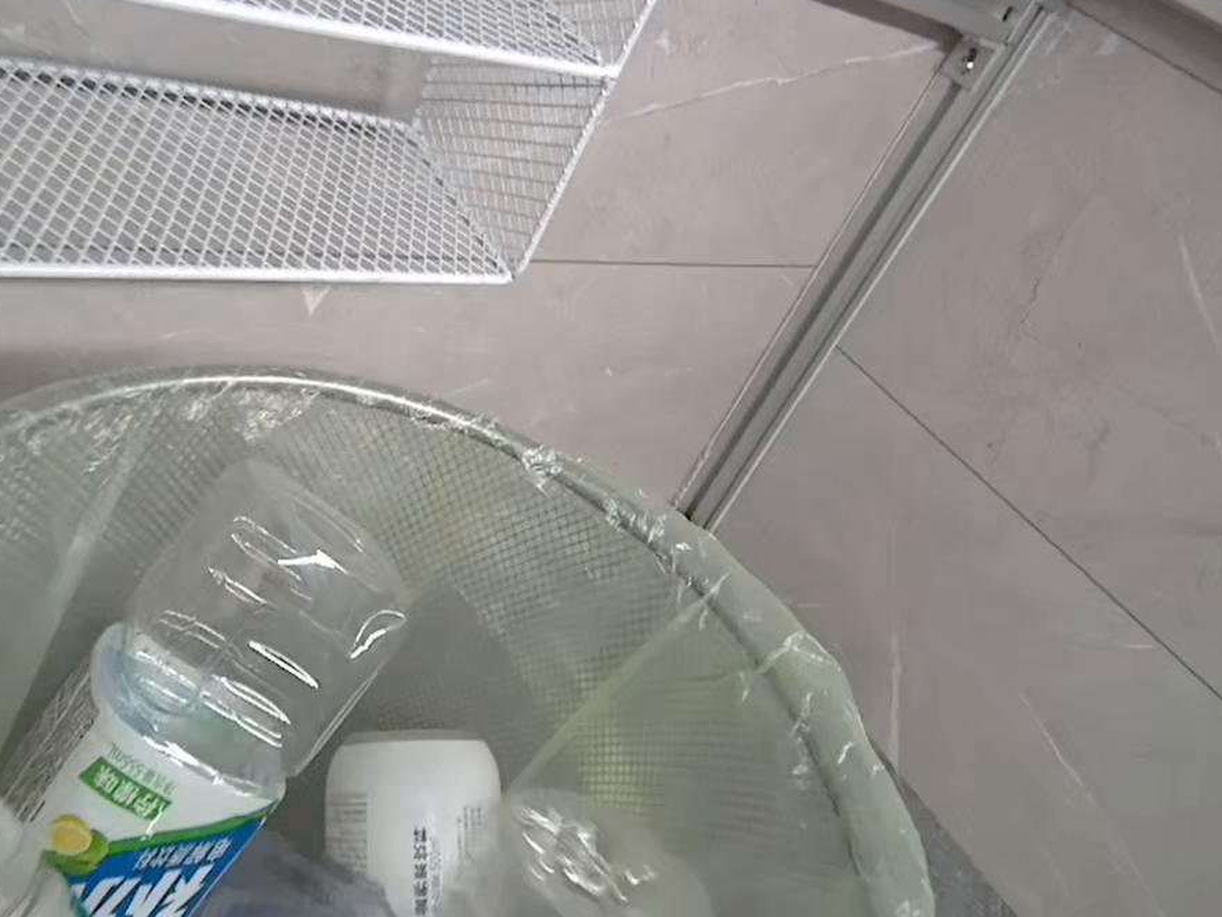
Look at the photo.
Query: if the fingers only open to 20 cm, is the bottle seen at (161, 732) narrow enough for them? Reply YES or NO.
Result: YES
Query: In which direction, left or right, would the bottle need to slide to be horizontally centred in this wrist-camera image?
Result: right
